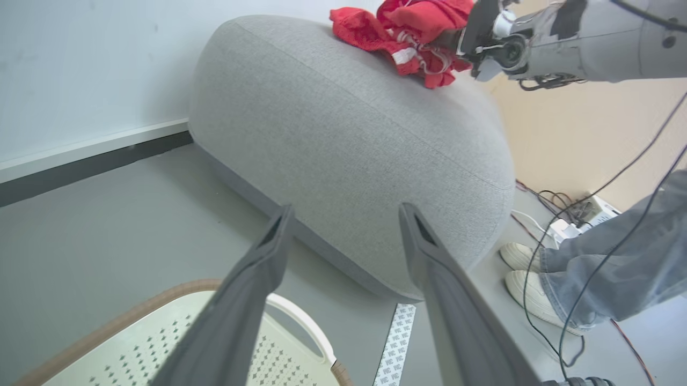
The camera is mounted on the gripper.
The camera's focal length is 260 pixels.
Pick the nearer of the surface at x=220, y=332 and the surface at x=326, y=118.
surface at x=220, y=332

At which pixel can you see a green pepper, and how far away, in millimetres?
not found

How far is the surface at x=124, y=250 from me, looking through this camera? Answer in millimetres.
380

Where in the image do you see any clothing, and how far from the camera (in millimetres)?
x=413, y=22, 373 mm

